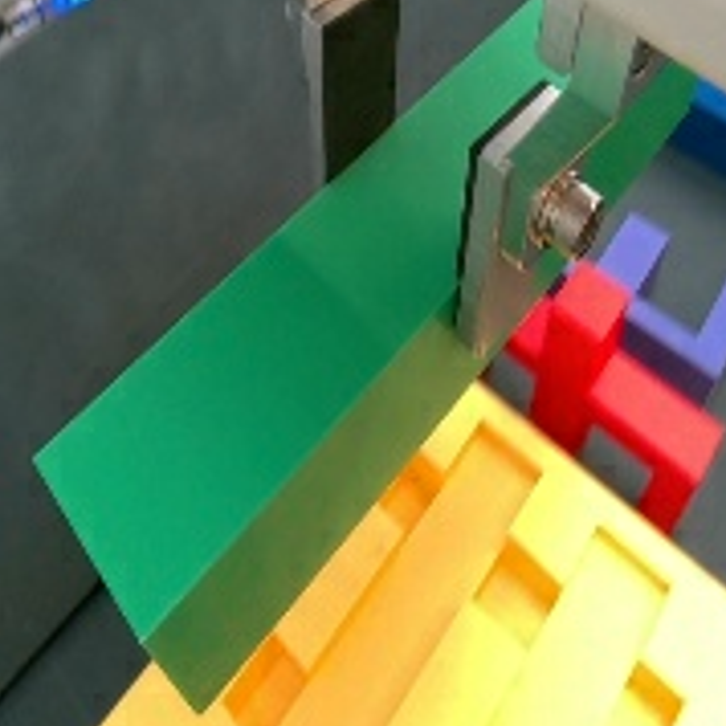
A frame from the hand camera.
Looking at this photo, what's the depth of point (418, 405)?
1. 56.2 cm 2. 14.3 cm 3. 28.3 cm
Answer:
2. 14.3 cm
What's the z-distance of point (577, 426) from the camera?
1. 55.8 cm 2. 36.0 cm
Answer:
2. 36.0 cm
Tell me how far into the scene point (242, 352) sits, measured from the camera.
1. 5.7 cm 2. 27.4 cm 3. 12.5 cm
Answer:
3. 12.5 cm
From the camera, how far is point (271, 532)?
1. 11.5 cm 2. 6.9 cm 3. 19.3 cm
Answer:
1. 11.5 cm
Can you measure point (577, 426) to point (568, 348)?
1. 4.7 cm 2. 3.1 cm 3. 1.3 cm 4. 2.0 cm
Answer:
1. 4.7 cm
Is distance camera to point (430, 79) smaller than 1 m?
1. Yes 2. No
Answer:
1. Yes
